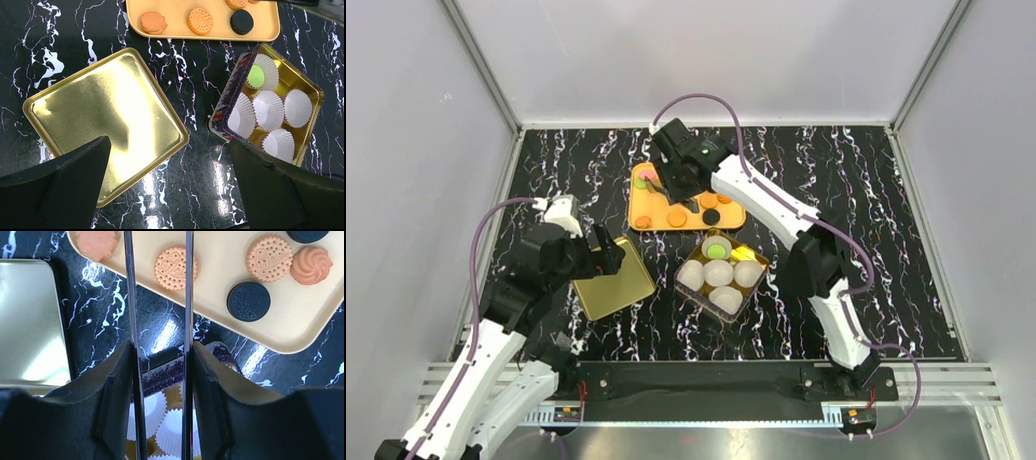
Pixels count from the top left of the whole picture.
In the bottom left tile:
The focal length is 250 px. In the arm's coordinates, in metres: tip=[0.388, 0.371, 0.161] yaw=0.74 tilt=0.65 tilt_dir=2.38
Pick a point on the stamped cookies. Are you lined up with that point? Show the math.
Stamped cookies: pixel (175, 267)
Going straight down, the gripper lands at: (170, 302)
Error right in the image ≈ 0.007 m
Error up in the image ≈ 0.041 m
Image right, in the arm's axes = (cos(yaw), sin(yaw)) = (cos(0.74), sin(0.74)) = (0.738, 0.674)
Image up, in the arm's axes = (-sin(yaw), cos(yaw)) = (-0.674, 0.738)
Move = error right × image right + error up × image up = 0.007 × (0.738, 0.674) + 0.041 × (-0.674, 0.738) = (-0.022, 0.035) m
New position = tip + move = (0.388, 0.371) + (-0.022, 0.035) = (0.366, 0.406) m
Length of the move = √((-0.022)² + 0.035²) = 0.041 m
Lined up (within 0.02 m)? 0.041 ≥ 0.02, so no
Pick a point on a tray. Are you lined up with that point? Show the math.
Tray: pixel (225, 255)
Going straight down, the gripper lands at: (170, 302)
Error right in the image ≈ 0.061 m
Error up in the image ≈ 0.055 m
Image right, in the arm's axes = (cos(yaw), sin(yaw)) = (cos(0.74), sin(0.74)) = (0.738, 0.674)
Image up, in the arm's axes = (-sin(yaw), cos(yaw)) = (-0.674, 0.738)
Move = error right × image right + error up × image up = 0.061 × (0.738, 0.674) + 0.055 × (-0.674, 0.738) = (0.008, 0.082) m
New position = tip + move = (0.388, 0.371) + (0.008, 0.082) = (0.396, 0.453) m
Length of the move = √(0.008² + 0.082²) = 0.082 m
Lined up (within 0.02 m)? 0.082 ≥ 0.02, so no
